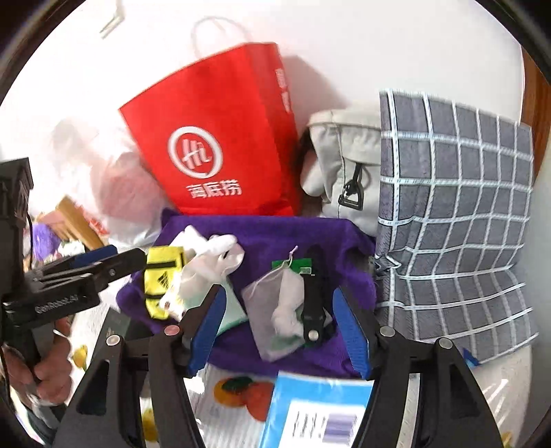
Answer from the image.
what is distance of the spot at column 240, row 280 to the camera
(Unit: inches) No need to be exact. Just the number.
12
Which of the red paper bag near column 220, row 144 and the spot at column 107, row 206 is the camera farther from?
spot at column 107, row 206
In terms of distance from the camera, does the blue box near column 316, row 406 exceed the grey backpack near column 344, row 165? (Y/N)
N
